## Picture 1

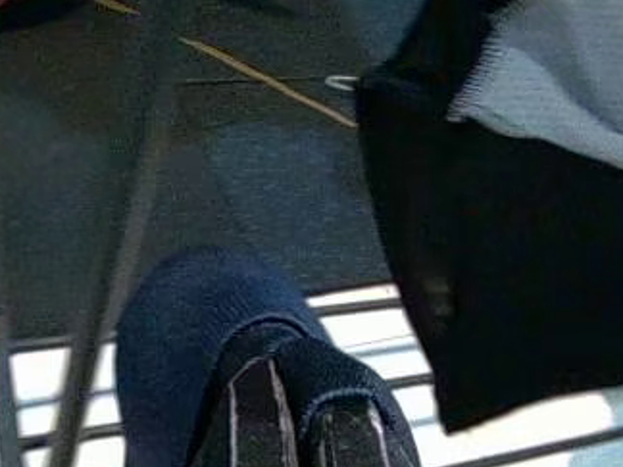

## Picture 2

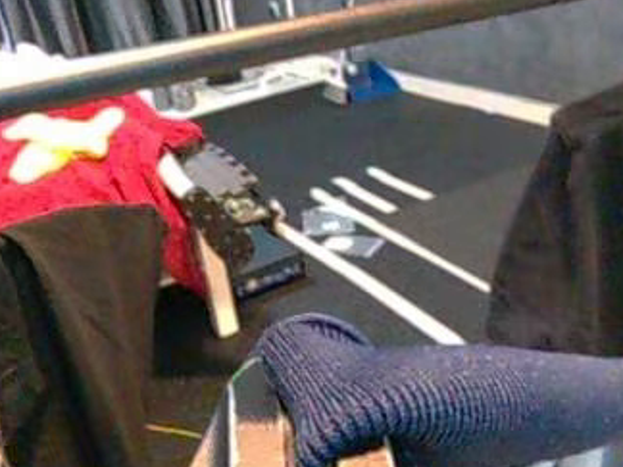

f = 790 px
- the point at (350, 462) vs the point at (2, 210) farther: point at (2, 210)
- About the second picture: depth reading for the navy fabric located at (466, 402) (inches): 3.5
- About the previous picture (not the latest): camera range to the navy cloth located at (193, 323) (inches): 4.9
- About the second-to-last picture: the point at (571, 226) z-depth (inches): 13.0
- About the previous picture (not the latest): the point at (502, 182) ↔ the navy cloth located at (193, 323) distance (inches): 9.9
